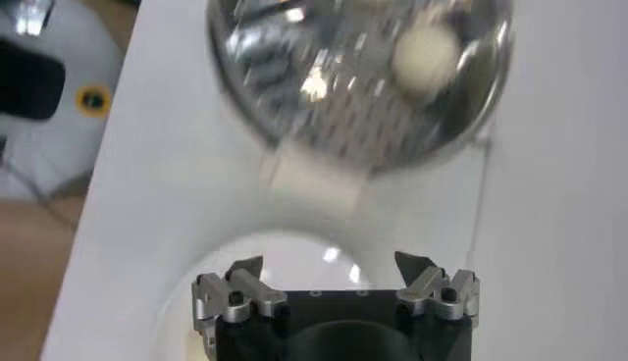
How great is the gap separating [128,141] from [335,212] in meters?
0.298

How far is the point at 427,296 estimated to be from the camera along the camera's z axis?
15.8 cm

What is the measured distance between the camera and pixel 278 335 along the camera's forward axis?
139mm

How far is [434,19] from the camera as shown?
13.85 inches

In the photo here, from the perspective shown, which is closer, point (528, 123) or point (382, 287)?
point (382, 287)

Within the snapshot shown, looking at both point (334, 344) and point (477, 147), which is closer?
point (334, 344)

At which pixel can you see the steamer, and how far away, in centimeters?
(295, 89), 32.9 centimeters

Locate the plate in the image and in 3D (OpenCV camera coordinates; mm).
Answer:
(256, 247), at (-80, 82, 434)

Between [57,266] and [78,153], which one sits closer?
[78,153]

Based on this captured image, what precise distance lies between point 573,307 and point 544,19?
562mm

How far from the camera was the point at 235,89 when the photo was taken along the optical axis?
0.972 ft

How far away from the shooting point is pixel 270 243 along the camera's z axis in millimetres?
438

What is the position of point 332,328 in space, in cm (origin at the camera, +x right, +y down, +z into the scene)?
(0.7, 6.1, 13.8)

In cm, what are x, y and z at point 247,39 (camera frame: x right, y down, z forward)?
(-6.7, -14.3, 31.4)

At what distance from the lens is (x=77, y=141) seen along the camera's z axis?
0.846 m

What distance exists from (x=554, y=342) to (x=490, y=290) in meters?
0.185

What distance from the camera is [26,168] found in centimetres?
81.0

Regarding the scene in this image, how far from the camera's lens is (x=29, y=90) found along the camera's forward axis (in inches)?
30.71
